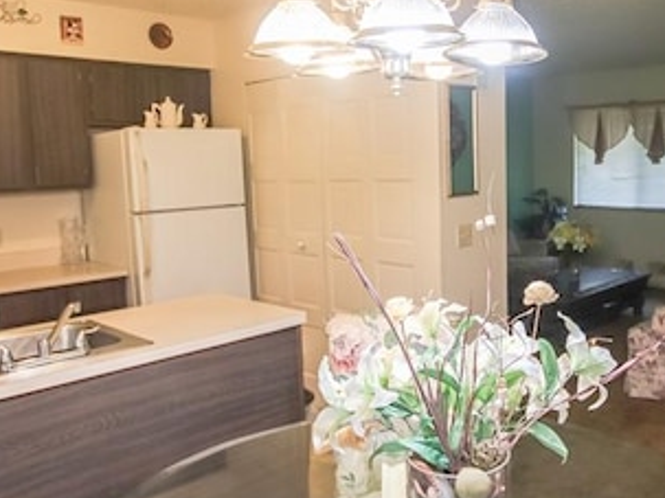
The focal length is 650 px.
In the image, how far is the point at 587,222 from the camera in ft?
22.8

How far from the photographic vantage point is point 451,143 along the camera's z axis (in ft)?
10.7

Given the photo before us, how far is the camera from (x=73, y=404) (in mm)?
2192

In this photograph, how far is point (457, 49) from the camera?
155 centimetres

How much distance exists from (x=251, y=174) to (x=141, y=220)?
0.89 metres

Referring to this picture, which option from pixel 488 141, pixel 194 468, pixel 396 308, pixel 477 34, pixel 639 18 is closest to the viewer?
pixel 396 308

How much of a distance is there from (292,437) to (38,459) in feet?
2.47

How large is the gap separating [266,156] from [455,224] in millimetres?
1532

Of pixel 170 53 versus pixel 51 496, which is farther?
pixel 170 53

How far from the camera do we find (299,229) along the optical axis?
163 inches

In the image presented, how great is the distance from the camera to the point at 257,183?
175 inches

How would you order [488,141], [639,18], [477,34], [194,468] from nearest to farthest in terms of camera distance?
[477,34] < [194,468] < [488,141] < [639,18]

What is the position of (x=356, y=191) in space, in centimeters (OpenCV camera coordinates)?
(15, -33, 370)

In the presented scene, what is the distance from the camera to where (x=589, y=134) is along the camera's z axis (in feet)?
22.5

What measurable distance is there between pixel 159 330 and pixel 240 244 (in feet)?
5.85

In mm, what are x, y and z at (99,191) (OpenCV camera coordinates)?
(-1394, -361, 4212)

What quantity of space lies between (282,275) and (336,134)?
3.47ft

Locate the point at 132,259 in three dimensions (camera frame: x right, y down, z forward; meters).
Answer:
(-1.11, 0.05, 3.92)

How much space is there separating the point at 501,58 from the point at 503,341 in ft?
2.94

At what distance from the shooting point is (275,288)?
4430mm

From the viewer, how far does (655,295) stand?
6276 mm

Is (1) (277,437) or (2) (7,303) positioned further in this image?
(2) (7,303)
